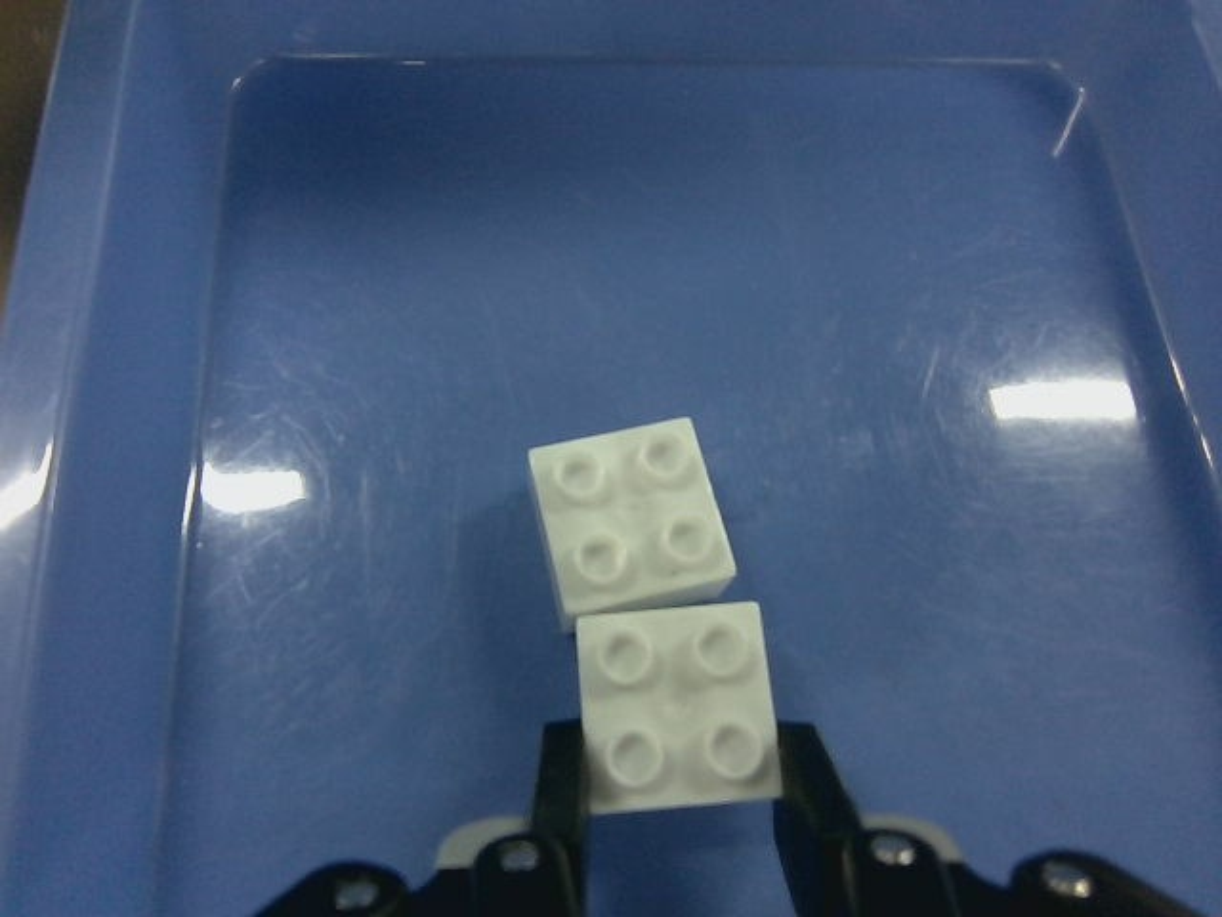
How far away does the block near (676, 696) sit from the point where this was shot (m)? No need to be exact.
0.14 m.
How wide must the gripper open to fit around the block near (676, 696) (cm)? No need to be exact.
3 cm.
